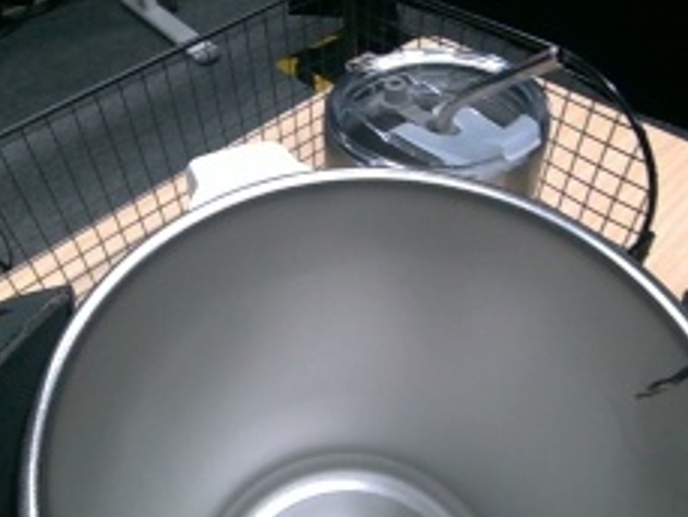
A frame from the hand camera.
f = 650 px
Input: i need the depth for pixel (x=545, y=359)
In mm, please.
Output: Maybe 99 millimeters.
Input: camera to the steel cup seen at (x=398, y=422) distance pls
In mm, please.
Output: 114 millimeters from the camera.
Input: Pixel (x=476, y=115) nearer to the lens than pixel (x=350, y=353)? True or false?
Output: False.
Input: how much further back is pixel (x=365, y=284) compared to pixel (x=13, y=383)
In mm, please.
Output: That's about 32 millimeters.
